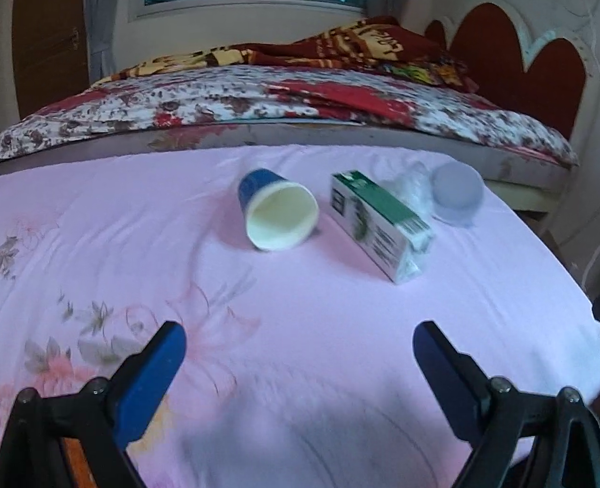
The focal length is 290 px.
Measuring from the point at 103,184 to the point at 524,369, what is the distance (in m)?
0.590

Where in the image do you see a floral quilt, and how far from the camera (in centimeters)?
(282, 105), 53.3 centimeters

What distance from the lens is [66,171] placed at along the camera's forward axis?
16.29 inches

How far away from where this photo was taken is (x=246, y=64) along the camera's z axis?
1127mm

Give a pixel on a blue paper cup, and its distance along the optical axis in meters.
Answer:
[279,216], 0.290 meters

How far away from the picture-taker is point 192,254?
0.278 m

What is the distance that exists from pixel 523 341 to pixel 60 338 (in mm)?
426

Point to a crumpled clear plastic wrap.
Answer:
(409, 187)

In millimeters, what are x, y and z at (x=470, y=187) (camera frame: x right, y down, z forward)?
(222, -73, 324)

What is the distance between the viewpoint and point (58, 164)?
0.468 metres

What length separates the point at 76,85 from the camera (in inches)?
53.52

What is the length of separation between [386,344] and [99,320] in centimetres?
24.4

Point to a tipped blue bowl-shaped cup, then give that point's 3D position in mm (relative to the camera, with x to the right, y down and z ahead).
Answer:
(456, 193), at (215, -70, 351)

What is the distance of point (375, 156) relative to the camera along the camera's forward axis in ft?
1.650

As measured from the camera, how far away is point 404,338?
0.217 m

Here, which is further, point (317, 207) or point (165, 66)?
point (165, 66)

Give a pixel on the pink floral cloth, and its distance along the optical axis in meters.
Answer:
(305, 323), 0.227 meters

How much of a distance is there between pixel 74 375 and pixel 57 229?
0.232 meters

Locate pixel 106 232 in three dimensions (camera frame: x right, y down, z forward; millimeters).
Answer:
(-233, -13, 292)

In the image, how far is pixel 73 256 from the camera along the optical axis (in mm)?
255

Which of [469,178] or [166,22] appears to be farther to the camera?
[166,22]

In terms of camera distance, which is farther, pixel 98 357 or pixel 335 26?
pixel 335 26
